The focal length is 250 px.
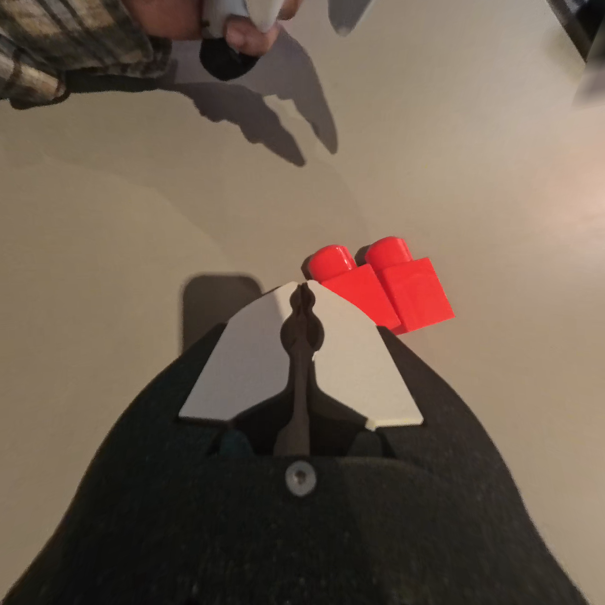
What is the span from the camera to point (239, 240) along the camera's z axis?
0.170 meters

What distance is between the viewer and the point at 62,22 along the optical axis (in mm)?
133

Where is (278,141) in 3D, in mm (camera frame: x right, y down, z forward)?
(-19, -122, 192)

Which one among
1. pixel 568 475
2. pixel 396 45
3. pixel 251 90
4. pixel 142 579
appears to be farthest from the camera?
pixel 396 45

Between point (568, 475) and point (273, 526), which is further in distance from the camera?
point (568, 475)

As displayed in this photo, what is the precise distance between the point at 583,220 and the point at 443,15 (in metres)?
0.241

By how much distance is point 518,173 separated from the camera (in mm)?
216

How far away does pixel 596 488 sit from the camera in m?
0.160

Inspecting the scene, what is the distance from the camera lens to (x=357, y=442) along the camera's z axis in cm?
5.8

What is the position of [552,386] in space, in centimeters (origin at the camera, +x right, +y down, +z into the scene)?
(17.1, 5.7, 17.3)

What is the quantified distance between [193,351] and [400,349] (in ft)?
0.225

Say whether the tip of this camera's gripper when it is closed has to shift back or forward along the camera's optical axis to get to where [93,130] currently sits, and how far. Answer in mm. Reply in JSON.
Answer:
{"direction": "forward", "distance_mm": 31}

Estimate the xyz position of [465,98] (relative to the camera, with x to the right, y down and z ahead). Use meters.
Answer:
(0.147, -0.184, 0.230)

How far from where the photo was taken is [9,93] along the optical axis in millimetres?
159

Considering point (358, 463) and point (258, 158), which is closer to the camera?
point (358, 463)

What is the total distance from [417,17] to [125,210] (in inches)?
12.82

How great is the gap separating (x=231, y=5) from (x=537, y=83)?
293mm

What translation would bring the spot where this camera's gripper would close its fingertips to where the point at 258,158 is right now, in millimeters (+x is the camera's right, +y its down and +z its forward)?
(-33, -96, 43)

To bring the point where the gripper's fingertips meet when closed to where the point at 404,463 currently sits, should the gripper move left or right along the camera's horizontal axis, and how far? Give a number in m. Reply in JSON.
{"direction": "right", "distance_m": 0.022}

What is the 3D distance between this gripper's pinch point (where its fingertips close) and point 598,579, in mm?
241

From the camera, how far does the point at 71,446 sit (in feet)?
0.427

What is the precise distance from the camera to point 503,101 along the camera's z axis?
9.26 inches

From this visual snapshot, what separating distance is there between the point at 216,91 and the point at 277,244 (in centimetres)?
13.5

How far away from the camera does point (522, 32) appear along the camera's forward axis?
26.4cm

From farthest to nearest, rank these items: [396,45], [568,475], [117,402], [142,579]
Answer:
[396,45], [568,475], [117,402], [142,579]

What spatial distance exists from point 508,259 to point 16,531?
1.090 ft
